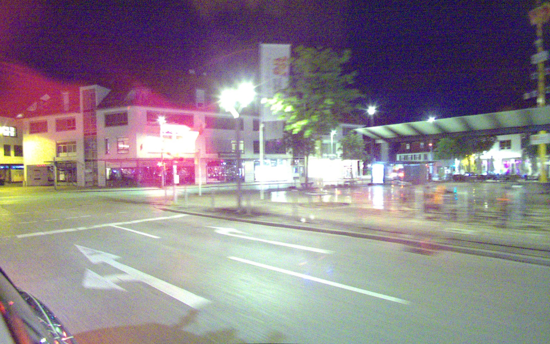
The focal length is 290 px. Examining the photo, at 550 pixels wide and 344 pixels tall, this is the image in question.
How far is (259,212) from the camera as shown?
10625 millimetres

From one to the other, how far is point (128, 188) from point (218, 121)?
1511 centimetres

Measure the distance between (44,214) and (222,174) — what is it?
131 feet

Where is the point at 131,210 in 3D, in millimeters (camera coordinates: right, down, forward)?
(-6718, 1853, 13794)

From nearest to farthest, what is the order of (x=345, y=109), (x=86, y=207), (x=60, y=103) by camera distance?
(x=345, y=109)
(x=86, y=207)
(x=60, y=103)

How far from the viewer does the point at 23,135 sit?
43.1 metres

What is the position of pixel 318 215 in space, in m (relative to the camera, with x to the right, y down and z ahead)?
(1.59, 1.42, 9.51)

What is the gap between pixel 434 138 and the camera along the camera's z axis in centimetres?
858

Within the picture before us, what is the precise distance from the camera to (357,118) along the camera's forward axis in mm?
59497

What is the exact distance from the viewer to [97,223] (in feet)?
32.1

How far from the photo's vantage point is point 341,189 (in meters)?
25.7

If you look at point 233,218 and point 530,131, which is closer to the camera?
point 530,131

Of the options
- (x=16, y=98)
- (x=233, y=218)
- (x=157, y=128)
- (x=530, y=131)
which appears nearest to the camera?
(x=530, y=131)

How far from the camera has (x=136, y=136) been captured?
36362 millimetres

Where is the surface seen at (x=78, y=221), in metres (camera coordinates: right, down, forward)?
(-6.99, 1.78, 10.41)

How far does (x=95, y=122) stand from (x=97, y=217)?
35902 mm

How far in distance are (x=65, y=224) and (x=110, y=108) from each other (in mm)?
32445

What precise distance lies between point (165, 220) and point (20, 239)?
395 cm

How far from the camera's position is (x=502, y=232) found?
619cm

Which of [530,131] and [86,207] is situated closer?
[530,131]

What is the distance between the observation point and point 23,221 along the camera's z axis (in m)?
10.8

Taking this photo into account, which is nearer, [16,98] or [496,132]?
[496,132]

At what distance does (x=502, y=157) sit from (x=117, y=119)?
184 feet
